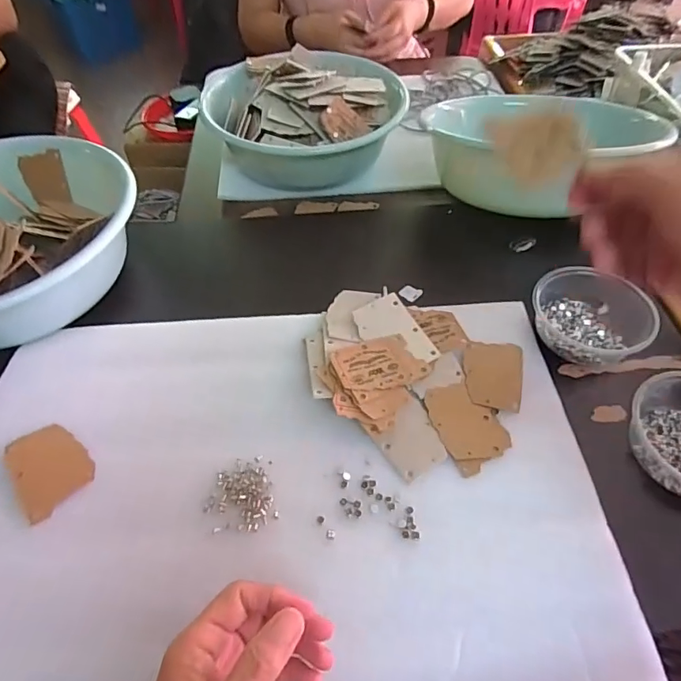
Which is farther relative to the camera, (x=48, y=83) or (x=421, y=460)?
(x=48, y=83)

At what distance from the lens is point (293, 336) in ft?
1.581

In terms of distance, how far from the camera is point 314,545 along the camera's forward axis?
14.22 inches

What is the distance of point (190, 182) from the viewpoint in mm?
759

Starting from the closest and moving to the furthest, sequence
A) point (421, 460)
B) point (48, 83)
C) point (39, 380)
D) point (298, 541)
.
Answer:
point (298, 541)
point (421, 460)
point (39, 380)
point (48, 83)

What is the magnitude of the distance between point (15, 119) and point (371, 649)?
1.475m

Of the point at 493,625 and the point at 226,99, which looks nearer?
the point at 493,625

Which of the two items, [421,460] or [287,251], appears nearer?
[421,460]

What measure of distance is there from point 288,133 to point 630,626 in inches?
26.74

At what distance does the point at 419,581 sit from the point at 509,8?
2.243 m

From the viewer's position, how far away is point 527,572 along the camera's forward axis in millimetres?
346

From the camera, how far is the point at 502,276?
23.15 inches

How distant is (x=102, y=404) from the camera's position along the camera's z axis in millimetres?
446

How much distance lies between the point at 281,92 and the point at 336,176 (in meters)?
0.145

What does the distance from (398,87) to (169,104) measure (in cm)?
89.5

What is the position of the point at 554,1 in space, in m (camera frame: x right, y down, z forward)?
(0.837, -1.326, 1.875)

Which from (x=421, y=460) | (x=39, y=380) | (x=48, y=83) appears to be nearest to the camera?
(x=421, y=460)

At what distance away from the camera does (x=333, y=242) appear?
2.370ft

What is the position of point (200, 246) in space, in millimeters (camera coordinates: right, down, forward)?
(-200, -134, 683)

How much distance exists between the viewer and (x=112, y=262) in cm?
51.8

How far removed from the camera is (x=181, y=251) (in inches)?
25.99

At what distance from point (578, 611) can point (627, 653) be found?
35 millimetres

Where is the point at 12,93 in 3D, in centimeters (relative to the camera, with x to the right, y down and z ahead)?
(-82.8, -62.2, 120.7)
